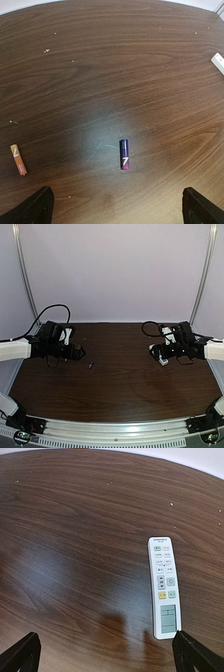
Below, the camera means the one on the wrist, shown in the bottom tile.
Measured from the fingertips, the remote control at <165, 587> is 139 millimetres away.
